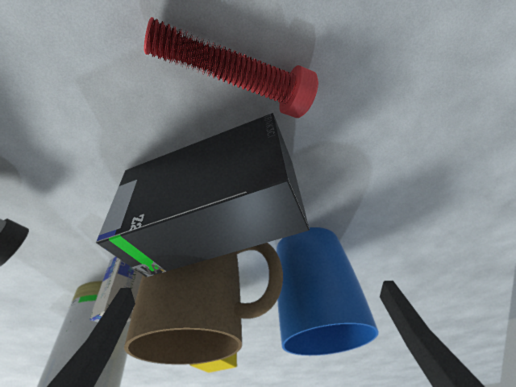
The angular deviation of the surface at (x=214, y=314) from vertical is 0 deg.
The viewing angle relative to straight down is 45 deg.
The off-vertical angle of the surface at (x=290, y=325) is 1 deg.
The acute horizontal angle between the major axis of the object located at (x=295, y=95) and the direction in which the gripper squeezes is 22 deg.
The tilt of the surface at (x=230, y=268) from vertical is 2 deg.
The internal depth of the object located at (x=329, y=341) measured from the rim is 7.9 centimetres.
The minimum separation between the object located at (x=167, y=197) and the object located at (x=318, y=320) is 7.3 centimetres.
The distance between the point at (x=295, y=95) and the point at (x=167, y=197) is 8.5 centimetres.
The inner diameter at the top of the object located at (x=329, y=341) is 7.0 centimetres.
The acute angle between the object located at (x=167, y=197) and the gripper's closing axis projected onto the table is 21 deg.
